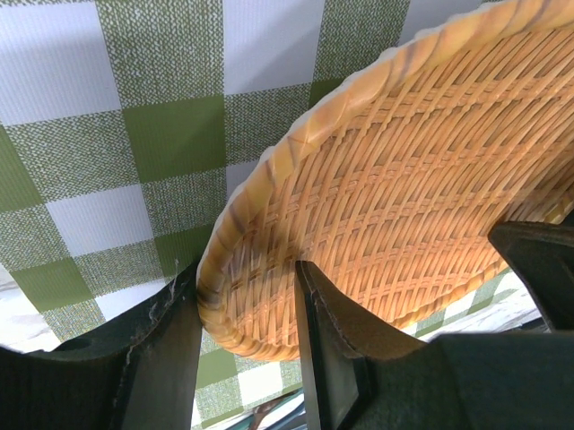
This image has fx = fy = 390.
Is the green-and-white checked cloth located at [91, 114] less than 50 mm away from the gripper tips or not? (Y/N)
N
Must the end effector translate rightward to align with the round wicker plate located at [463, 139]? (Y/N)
Y
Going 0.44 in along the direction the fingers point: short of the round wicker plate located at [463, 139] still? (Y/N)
Y
